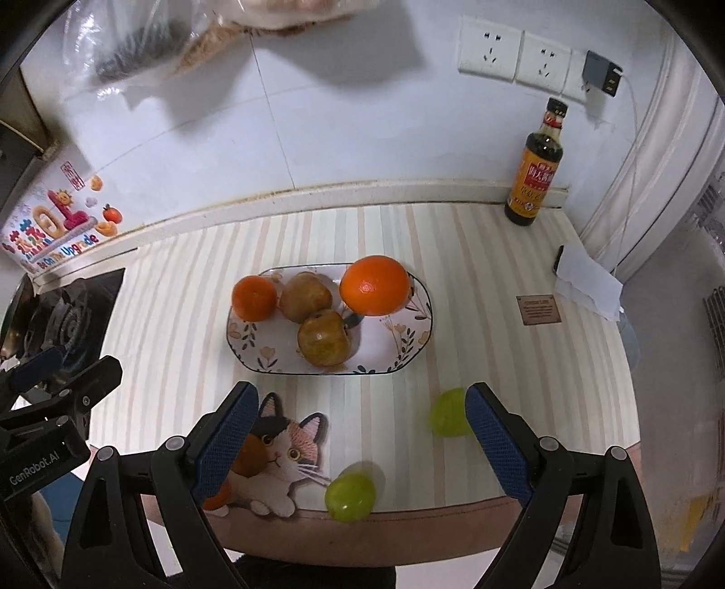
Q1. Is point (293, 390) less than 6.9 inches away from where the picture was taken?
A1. no

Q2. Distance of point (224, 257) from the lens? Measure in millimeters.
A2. 453 millimeters

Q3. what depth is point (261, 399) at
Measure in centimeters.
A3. 33.6 centimeters

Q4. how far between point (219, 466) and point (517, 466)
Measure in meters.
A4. 0.090 meters

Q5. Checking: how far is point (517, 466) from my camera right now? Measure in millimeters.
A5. 61 millimeters

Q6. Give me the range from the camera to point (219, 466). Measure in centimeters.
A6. 7.0 centimeters

